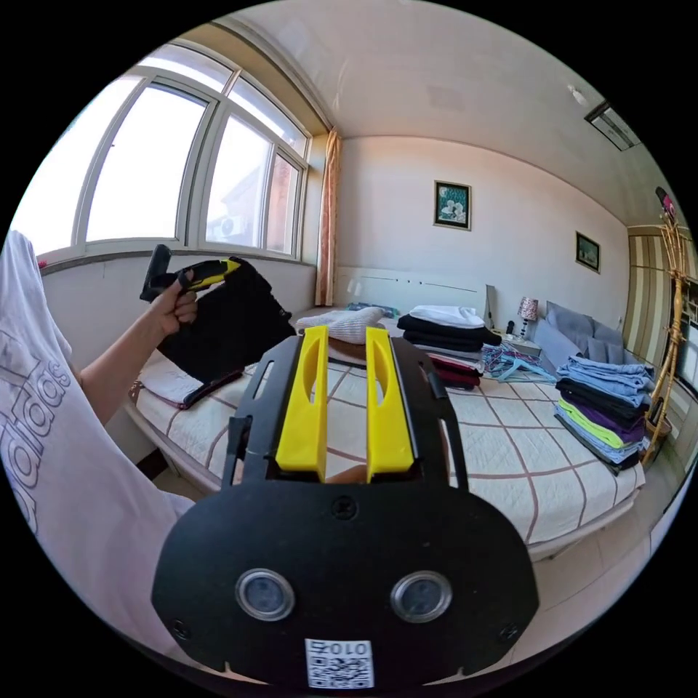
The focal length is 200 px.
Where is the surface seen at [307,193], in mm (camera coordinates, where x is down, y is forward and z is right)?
(-1788, 1824, -437)

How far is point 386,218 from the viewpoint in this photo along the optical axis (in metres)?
1.90

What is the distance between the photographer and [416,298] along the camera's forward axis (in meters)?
2.11

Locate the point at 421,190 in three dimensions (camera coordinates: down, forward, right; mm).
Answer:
(-1763, 1687, 793)

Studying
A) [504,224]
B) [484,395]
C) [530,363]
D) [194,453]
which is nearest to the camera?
[194,453]

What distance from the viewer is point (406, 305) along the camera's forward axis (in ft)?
7.05

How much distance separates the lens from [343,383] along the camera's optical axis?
0.68 meters

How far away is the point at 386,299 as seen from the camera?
7.186 ft

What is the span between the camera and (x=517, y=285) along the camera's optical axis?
1737 mm

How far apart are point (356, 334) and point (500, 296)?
6.861 feet

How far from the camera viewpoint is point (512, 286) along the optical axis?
176.9cm

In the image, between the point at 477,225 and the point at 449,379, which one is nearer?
the point at 449,379

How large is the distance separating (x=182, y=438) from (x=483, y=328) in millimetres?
948

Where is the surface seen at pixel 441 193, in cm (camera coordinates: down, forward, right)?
(-174.2, 164.3, 101.3)

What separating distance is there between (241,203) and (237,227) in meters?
0.21

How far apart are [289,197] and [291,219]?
0.918 feet

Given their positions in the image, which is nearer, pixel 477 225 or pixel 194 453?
pixel 194 453

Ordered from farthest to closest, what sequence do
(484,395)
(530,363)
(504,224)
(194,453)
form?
(504,224) > (530,363) > (484,395) > (194,453)

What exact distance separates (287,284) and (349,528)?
5.830 feet

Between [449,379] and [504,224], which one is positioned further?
[504,224]

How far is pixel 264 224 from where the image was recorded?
1.41 meters

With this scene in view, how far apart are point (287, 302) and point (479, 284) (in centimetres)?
199.0

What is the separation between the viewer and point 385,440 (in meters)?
0.07
